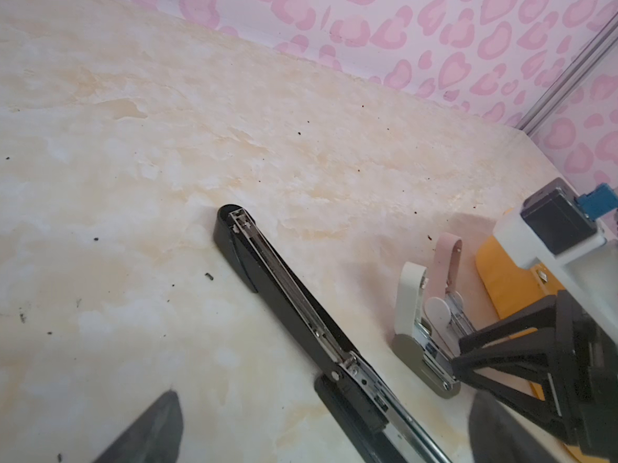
When the point at (66,431) and the point at (24,132) are compared by distance to the camera, the closer is the point at (66,431).
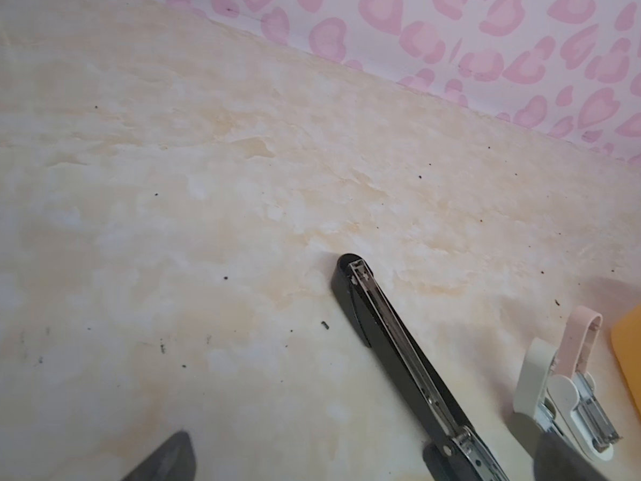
When the point at (213,331) and the point at (477,473) are compared by distance to the camera, the closer is the point at (477,473).
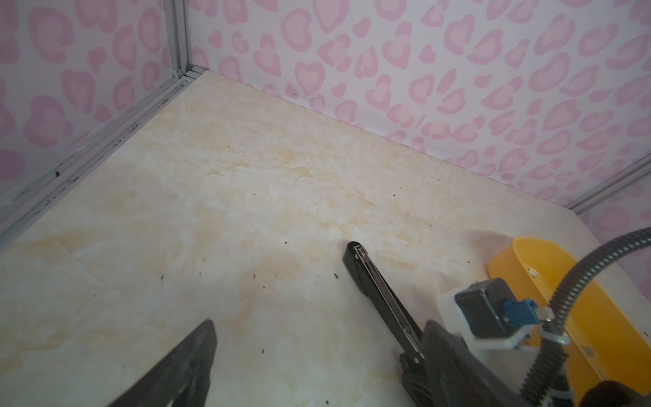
When the point at (258,364) and the point at (301,84) are compared by distance to the camera, the closer is the point at (258,364).
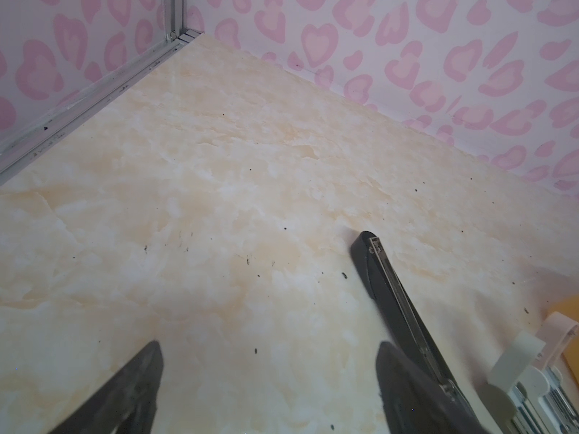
When the point at (328,59) and the point at (92,120) are compared by distance to the camera, the closer is the point at (92,120).
